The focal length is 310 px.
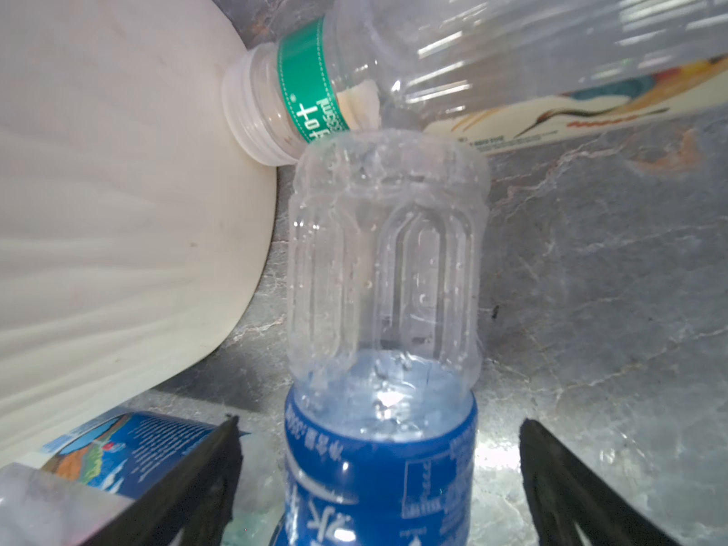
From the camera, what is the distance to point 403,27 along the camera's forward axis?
2.96 inches

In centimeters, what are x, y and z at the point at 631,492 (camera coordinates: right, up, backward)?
(10.0, -7.7, -11.2)

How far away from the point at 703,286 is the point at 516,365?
66 millimetres

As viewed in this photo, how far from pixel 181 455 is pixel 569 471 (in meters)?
0.15

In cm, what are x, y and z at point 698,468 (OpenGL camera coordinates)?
(11.8, -6.4, -10.3)

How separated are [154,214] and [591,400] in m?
0.16

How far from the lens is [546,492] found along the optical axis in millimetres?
80

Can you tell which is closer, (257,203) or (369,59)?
(369,59)

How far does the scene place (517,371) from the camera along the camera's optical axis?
0.400 feet

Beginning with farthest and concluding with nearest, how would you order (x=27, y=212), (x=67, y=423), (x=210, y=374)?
(x=210, y=374) → (x=67, y=423) → (x=27, y=212)

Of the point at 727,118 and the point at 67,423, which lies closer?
the point at 727,118

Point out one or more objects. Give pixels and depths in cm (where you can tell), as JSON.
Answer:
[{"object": "blue-labelled bottle", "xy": [381, 331]}, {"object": "green-banded bottle", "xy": [311, 80], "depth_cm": 9.7}]

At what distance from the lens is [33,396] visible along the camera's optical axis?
0.09 m

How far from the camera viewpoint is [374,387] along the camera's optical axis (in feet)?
0.26

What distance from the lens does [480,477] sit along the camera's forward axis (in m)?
0.13

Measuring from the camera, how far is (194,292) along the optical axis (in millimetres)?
124

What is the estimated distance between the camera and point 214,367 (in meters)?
0.18

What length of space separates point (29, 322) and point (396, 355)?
0.09m
